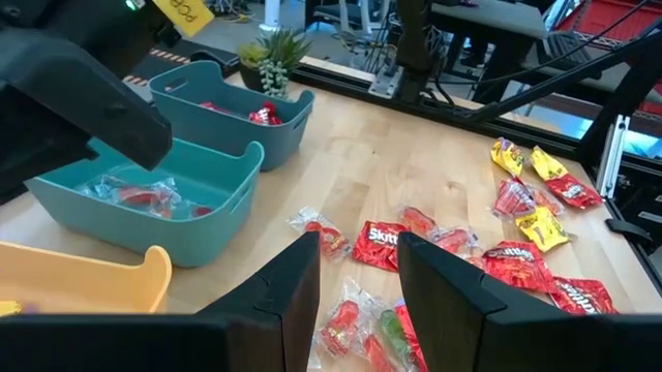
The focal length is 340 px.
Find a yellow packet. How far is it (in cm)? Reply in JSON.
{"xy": [539, 225], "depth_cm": 43.7}
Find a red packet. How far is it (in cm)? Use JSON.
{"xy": [582, 299], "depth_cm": 35.6}
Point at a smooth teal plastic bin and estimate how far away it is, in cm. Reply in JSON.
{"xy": [214, 176], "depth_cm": 39.9}
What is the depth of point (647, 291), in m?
0.40
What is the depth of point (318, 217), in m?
0.41
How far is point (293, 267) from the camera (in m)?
0.08
